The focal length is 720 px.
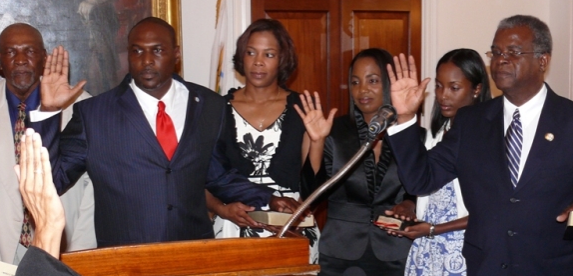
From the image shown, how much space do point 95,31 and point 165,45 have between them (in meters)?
1.92

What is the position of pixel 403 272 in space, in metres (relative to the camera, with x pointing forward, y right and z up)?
(3.68, 0.60, -0.69)

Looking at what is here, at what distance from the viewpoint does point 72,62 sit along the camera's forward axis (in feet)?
16.5

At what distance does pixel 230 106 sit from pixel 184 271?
5.56ft

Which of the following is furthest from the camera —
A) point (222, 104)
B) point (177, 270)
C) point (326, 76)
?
point (326, 76)

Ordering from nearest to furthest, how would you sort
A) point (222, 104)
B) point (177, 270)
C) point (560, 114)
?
point (177, 270) < point (560, 114) < point (222, 104)

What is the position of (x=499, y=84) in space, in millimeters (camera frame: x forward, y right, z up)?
(3015, 887, 222)

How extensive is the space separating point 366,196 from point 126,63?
2290 mm

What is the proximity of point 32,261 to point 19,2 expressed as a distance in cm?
361

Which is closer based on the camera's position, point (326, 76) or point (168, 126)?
point (168, 126)

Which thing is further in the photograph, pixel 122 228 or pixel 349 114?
pixel 349 114

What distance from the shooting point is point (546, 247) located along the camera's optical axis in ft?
9.30

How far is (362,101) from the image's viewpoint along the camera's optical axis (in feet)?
12.3

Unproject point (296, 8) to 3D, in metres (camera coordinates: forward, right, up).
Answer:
(5.56, 0.08, 1.00)

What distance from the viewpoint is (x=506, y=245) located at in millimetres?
2855

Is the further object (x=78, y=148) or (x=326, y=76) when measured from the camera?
(x=326, y=76)

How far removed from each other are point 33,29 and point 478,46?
3.66 metres

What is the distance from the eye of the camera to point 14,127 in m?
3.70

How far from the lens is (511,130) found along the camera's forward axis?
2978 millimetres

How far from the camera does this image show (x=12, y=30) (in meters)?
3.80

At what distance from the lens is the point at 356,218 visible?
3.68 meters

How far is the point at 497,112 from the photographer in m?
3.06

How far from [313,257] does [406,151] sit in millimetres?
1036
